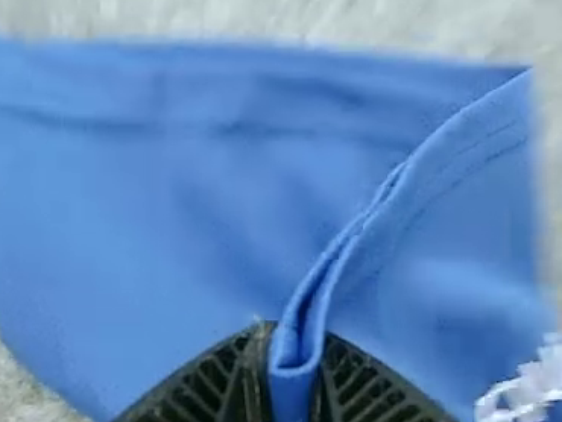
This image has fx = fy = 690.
- Guess how far the surface at (87, 304) is from the lens.
A) 17.2 cm
B) 10.1 cm
- A)
- how far away is the surface at (108, 333) from the camera in this shot
A) 3.9 cm
B) 8.2 cm
C) 35.7 cm
D) 17.1 cm
- D)
- Give the 3D distance separating the surface at (14, 390) and the surface at (72, 319).
A) 3.5 cm
B) 2.5 cm
- A)
